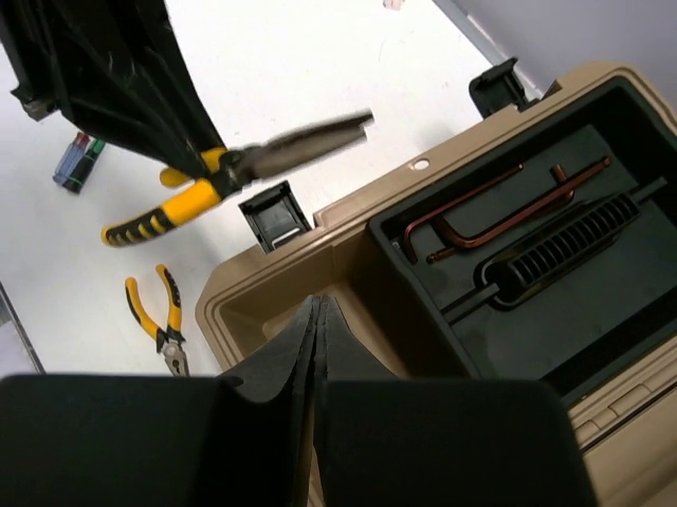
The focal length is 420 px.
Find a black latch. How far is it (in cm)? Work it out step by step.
Pixel: (273, 216)
Edge pixels: (252, 229), (298, 203)
Span in pixels = sqrt((298 - 252)**2 + (229 - 203)**2) = 53 px
Real span ~ 4.8 cm
Distance = focal length * real span / span in pixels = 420 * 4.8 / 53 = 38.0 cm
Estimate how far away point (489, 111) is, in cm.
40.2
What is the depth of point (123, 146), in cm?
24.4
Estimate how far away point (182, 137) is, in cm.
23.1
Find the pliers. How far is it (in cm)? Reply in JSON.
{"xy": [167, 338], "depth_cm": 47.7}
